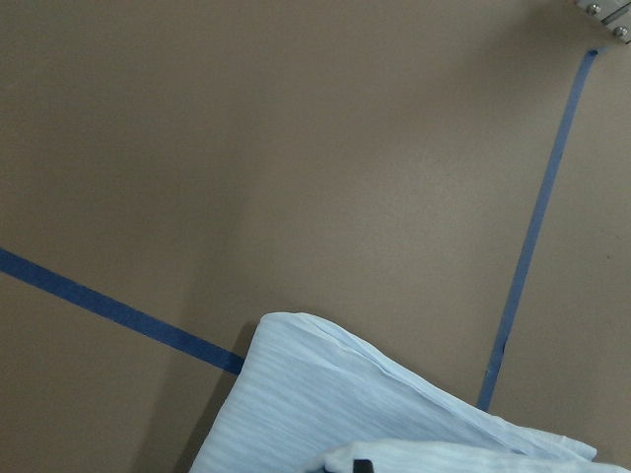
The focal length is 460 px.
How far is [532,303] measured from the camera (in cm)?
32.5

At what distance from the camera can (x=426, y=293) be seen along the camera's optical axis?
0.978ft

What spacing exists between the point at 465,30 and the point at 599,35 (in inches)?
5.42

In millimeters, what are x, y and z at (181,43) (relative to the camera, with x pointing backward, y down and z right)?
(-272, -116, -80)

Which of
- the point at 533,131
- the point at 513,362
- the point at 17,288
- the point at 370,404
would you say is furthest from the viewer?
the point at 533,131

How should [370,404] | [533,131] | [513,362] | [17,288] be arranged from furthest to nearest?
1. [533,131]
2. [513,362]
3. [370,404]
4. [17,288]

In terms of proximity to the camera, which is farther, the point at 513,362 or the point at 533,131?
the point at 533,131

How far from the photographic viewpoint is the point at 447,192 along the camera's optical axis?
0.32m

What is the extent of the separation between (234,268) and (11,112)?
14.0 cm

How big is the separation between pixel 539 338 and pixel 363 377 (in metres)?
0.14

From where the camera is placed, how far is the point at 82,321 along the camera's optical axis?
23.1 cm

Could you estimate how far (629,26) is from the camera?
1.237ft

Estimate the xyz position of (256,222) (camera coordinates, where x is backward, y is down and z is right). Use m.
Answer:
(-0.269, -0.010, -0.035)

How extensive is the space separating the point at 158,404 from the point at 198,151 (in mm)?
140

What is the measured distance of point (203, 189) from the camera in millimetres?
262

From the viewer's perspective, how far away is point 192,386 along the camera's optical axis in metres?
0.24

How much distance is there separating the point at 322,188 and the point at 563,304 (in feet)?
0.65

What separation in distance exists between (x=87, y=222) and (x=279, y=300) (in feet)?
0.36

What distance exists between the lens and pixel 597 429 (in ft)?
1.07

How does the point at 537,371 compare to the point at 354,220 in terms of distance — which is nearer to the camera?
the point at 354,220

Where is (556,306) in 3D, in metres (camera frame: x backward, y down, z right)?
(-0.332, 0.049, 0.174)

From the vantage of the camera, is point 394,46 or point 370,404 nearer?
point 370,404

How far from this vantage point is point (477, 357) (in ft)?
0.99
